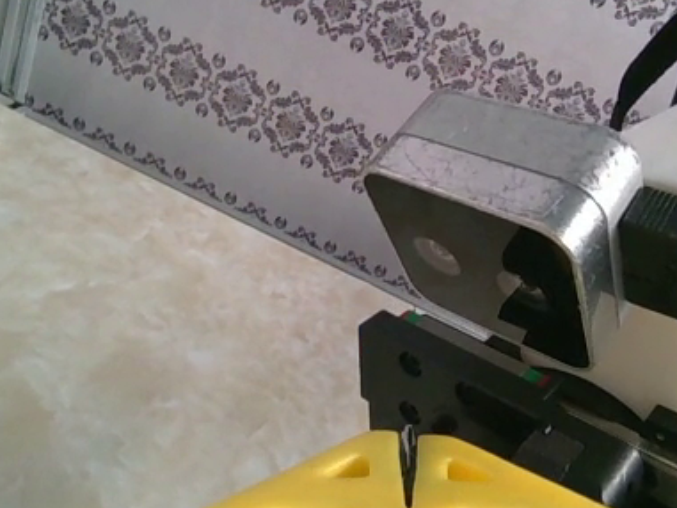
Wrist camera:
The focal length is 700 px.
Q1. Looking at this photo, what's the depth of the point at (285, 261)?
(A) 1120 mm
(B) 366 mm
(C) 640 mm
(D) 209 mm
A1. C

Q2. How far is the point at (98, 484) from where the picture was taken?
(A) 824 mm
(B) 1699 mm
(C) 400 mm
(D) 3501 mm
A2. C

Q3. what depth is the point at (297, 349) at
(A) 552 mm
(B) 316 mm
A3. A

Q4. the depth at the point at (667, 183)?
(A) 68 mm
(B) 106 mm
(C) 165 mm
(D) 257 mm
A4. B

